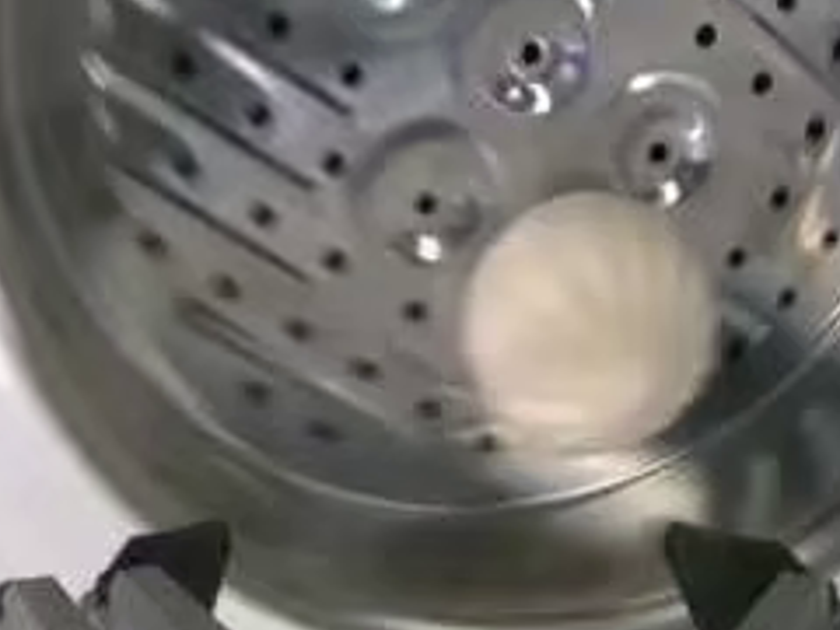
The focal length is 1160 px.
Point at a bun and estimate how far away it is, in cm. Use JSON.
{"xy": [586, 316], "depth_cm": 32.1}
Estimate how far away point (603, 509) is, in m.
0.341
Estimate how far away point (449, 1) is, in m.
0.318
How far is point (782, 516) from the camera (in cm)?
32.2
